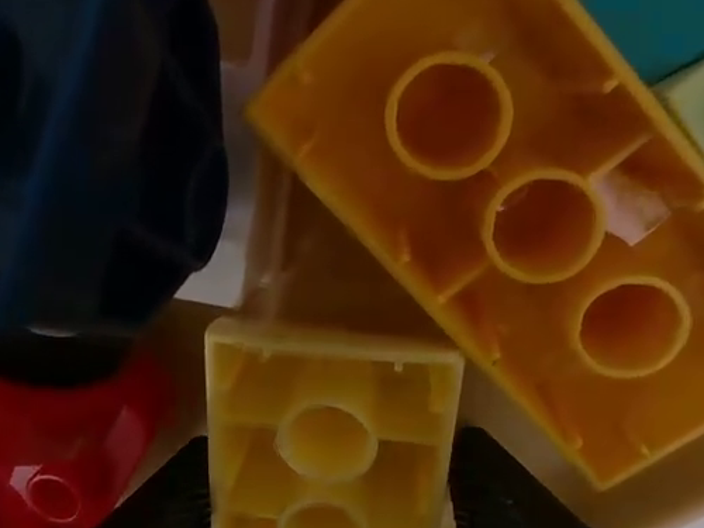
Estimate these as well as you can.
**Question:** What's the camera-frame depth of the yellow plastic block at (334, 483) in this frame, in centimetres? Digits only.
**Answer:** 7.8

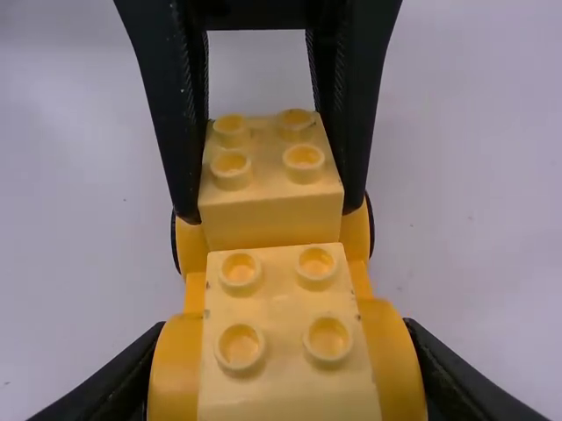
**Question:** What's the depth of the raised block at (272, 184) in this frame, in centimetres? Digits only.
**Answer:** 8.5

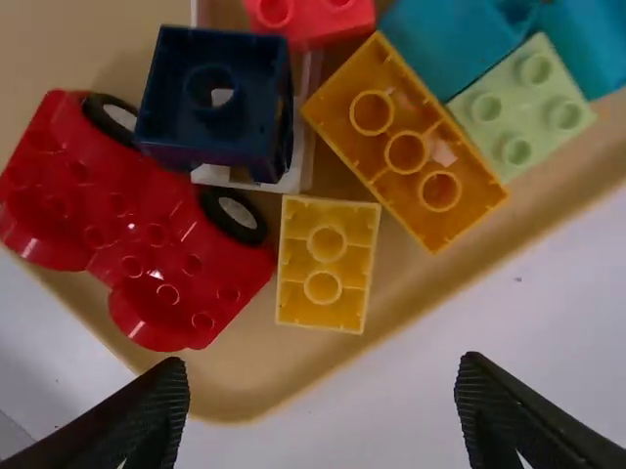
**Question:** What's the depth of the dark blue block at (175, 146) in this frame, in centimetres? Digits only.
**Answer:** 9.3

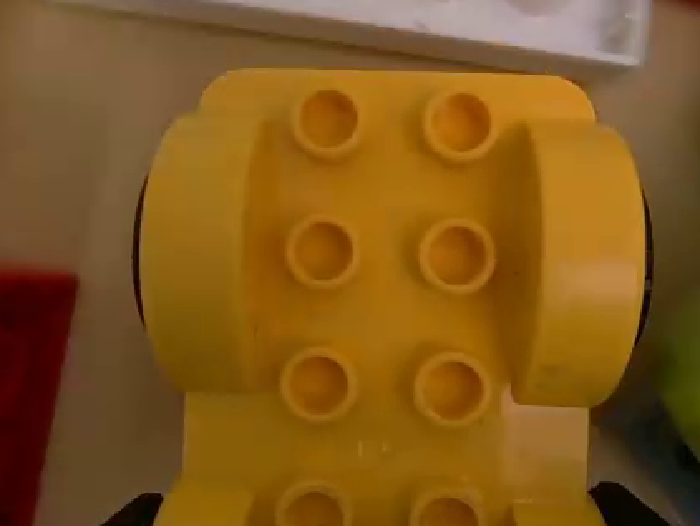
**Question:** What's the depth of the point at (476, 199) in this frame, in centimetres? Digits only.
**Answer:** 7.8

